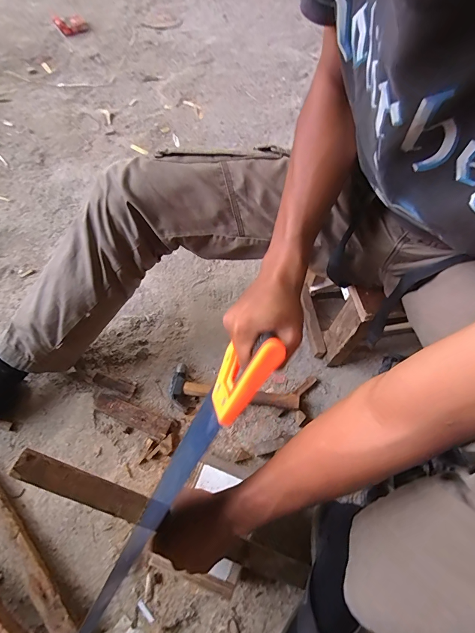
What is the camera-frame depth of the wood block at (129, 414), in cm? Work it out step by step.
Edge pixels: (94, 398), (171, 431)
Real size across the view ~ 15.6 cm
Size in the image = sqrt((171 - 94)**2 + (431 - 398)**2) = 84 px
Focal length ~ 340 px
Depth = focal length * real size / size in the image = 340 * 15.6 / 84 = 63.1 cm
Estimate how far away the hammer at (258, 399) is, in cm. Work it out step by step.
Edge pixels: (172, 377), (298, 409)
Real size across the view ~ 24.9 cm
Size in the image = sqrt((298 - 172)**2 + (409 - 377)**2) = 130 px
Depth = focal length * real size / size in the image = 340 * 24.9 / 130 = 65.1 cm
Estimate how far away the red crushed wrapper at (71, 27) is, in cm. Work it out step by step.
Edge pixels: (56, 27), (89, 25)
Real size across the view ~ 11.7 cm
Size in the image = sqrt((89 - 56)**2 + (27 - 25)**2) = 33 px
Depth = focal length * real size / size in the image = 340 * 11.7 / 33 = 120.5 cm
